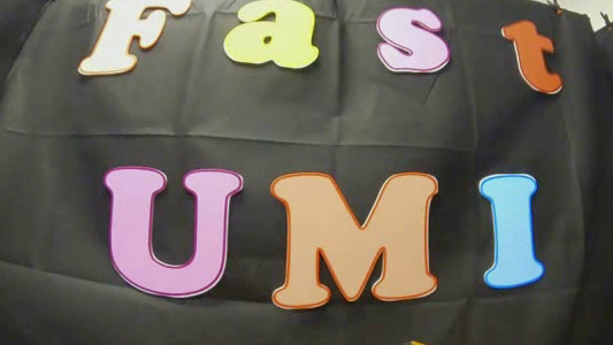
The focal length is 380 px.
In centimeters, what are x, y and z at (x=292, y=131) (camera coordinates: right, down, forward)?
(-2.8, -9.5, 73.7)

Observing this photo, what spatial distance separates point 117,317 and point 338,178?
0.548 m

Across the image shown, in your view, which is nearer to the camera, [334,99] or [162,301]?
[162,301]

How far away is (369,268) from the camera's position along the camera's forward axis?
656 millimetres

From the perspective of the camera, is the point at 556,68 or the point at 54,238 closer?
the point at 54,238

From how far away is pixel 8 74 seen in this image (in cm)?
73.3

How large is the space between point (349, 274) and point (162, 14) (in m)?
0.856

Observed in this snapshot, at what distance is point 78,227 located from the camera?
66.1cm

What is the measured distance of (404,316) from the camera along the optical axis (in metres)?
0.637

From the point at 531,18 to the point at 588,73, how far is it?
247mm

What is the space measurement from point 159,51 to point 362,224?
2.172 feet

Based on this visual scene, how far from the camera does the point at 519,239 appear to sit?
0.646 m

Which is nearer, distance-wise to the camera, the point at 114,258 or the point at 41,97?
the point at 114,258

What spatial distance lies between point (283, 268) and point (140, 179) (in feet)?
1.165

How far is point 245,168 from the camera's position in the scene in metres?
0.707

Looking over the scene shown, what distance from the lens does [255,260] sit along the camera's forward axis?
0.659 meters

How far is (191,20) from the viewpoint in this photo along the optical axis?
2.718ft

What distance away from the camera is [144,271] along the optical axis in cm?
64.4

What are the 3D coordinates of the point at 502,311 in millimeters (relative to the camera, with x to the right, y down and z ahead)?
(397, 321, 614)

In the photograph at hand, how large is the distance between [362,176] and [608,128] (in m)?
0.632

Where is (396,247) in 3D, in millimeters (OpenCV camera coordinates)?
(170, 163, 663)
